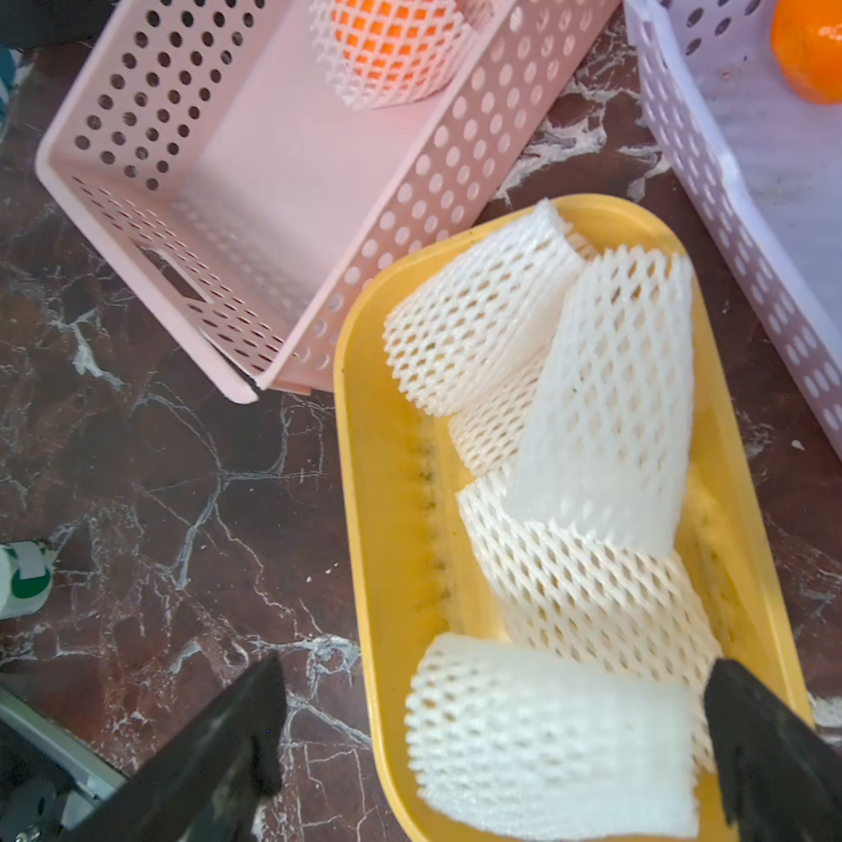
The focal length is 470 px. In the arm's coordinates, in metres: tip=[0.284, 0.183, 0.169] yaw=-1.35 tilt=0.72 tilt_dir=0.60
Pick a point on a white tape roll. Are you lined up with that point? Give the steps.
White tape roll: pixel (6, 579)
Spot straight below the gripper: (572, 599)
Error right in the image ~ -0.423 m
Error up in the image ~ -0.015 m, ignoring height (the point only appears above the landing spot because of the viewpoint)
Image right, in the arm's axes = (cos(yaw), sin(yaw)) = (cos(-1.35), sin(-1.35)) = (0.219, -0.976)
Image up, in the arm's axes = (-sin(yaw), cos(yaw)) = (0.976, 0.219)
Move = error right * image right + error up * image up = -0.423 * (0.219, -0.976) + (-0.015) * (0.976, 0.219) = (-0.107, 0.410) m
Goal = tip + move = (0.284, 0.183) + (-0.107, 0.410) = (0.177, 0.593) m
Length of the move = sqrt((-0.107)**2 + 0.410**2) = 0.424 m
Lined up (within 0.02 m)? 0.424 >= 0.02, so no
